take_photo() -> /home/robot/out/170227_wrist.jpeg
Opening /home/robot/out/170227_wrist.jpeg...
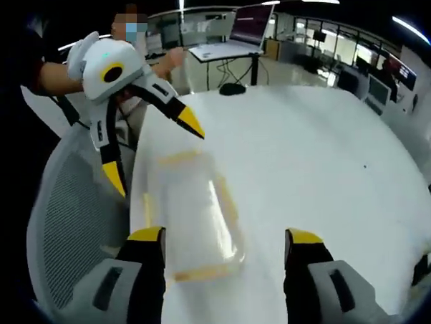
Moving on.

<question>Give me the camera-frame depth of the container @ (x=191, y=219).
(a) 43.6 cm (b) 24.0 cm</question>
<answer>b</answer>
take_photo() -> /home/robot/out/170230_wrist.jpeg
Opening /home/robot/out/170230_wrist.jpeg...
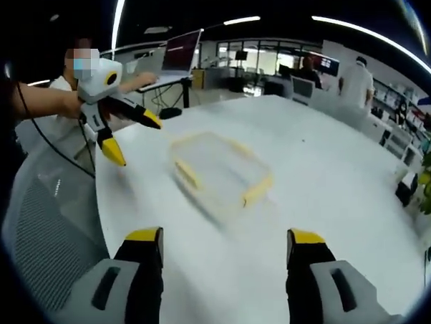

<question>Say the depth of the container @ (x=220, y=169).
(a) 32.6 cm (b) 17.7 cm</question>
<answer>a</answer>
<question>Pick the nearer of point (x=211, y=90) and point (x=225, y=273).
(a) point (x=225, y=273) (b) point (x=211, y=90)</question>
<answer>a</answer>
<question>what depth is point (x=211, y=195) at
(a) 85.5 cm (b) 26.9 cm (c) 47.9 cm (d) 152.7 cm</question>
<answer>b</answer>
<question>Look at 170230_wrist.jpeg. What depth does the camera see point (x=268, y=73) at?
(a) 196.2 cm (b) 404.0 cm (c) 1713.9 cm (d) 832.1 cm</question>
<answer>b</answer>
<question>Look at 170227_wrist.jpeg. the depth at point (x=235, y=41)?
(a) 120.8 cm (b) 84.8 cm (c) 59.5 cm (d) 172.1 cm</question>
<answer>c</answer>
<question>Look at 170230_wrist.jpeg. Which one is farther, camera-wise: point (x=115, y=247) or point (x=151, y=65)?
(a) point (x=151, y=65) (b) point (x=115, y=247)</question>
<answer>a</answer>
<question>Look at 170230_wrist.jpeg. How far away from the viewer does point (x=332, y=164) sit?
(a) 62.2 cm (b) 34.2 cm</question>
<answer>b</answer>
